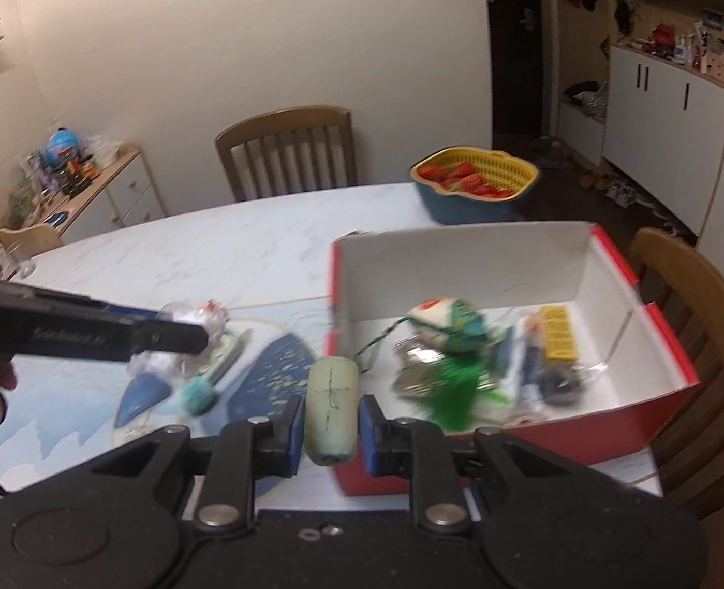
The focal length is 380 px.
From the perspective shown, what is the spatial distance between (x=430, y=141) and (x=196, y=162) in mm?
868

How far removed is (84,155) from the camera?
1043 millimetres

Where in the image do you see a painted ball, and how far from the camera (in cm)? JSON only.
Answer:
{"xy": [448, 320], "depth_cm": 29.8}

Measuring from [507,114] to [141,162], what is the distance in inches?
105.96

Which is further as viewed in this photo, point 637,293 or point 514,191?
point 514,191

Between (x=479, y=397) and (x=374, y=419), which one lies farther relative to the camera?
(x=479, y=397)

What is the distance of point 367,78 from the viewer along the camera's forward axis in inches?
46.01

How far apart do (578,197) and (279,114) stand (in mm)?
1927

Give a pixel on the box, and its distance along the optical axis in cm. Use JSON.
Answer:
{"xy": [618, 422], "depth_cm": 21.5}

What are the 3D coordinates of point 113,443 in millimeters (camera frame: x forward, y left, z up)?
(337, 272, -163)

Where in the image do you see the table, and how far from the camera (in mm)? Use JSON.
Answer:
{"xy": [273, 258], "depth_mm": 561}

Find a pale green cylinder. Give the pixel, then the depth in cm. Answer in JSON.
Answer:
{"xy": [331, 411], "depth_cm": 12.8}

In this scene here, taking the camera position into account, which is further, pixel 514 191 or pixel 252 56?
pixel 252 56

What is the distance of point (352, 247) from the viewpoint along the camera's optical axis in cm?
37.9

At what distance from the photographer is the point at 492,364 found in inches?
12.33

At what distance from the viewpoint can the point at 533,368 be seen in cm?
31.8

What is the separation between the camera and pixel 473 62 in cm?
114.1

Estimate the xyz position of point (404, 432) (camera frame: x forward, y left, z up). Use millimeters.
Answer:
(97, -12, -36)

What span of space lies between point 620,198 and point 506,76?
131.0cm

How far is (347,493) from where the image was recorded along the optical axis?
0.28 m

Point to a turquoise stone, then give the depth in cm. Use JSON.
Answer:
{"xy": [196, 394], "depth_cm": 35.5}

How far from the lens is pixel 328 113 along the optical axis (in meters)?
1.15
